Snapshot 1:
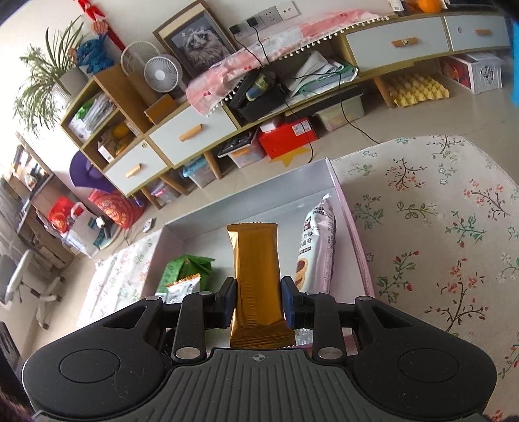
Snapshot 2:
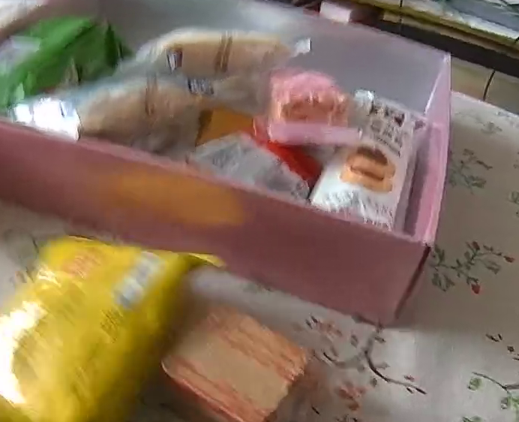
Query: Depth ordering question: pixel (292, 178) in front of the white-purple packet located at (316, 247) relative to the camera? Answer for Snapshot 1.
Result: No.
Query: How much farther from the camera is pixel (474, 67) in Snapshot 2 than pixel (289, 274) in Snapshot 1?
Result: 755 millimeters.
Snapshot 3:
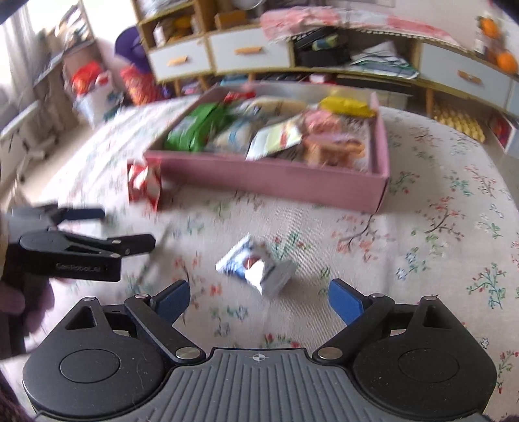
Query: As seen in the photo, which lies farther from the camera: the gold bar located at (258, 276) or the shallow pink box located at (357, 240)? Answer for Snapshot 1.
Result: The shallow pink box.
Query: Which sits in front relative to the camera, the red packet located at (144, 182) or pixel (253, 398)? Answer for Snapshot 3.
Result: Pixel (253, 398).
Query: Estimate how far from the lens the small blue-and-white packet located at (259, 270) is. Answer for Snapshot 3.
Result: 162 millimeters.
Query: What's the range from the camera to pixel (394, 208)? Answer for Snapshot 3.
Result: 204 millimeters.
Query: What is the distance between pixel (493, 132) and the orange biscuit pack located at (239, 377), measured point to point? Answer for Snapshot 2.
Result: 270 millimeters.
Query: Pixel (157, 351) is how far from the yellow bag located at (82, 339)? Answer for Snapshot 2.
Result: 23 millimeters.
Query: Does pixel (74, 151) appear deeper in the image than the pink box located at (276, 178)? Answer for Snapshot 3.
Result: Yes.
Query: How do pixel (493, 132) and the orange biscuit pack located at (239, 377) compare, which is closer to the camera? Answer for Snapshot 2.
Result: The orange biscuit pack located at (239, 377).
